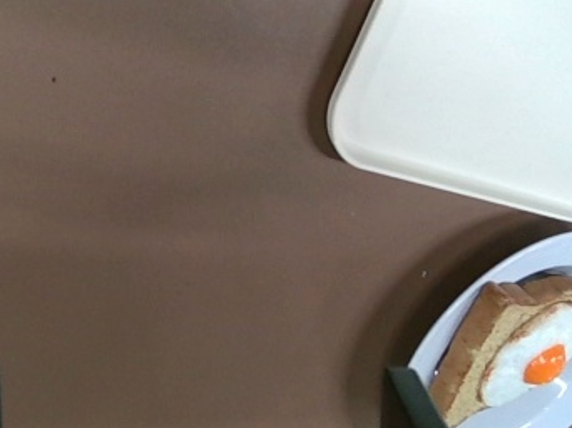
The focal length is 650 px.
Compared with the fingertips, the plate at (519, 427) sits off to the side by twenty-three centimetres to the right.
Laterally, the orange yolk lies away from the gripper tips by twenty-two centimetres to the right.
The gripper's remaining advance to be level with the plate at (519, 427) is thirty-two centimetres.
The up/down offset of the plate at (519, 427) from the tool axis, in the gripper frame, is eighteen centimetres down.
